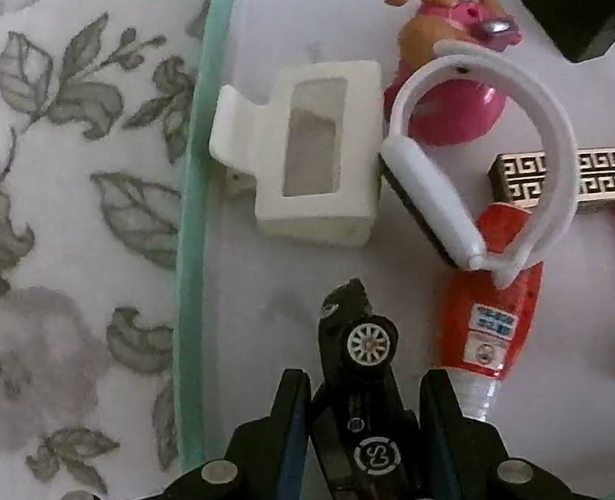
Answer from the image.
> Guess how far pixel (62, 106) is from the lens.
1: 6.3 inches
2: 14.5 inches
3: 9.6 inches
1
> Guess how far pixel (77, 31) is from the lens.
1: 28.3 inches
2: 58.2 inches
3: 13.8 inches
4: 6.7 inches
4
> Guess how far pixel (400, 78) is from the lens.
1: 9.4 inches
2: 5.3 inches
2
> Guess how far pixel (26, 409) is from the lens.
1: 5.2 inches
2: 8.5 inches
1
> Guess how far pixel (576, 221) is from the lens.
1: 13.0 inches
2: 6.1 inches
2
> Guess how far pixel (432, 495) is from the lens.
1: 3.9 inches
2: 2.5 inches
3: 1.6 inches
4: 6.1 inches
1
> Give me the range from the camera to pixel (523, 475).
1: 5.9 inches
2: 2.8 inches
2
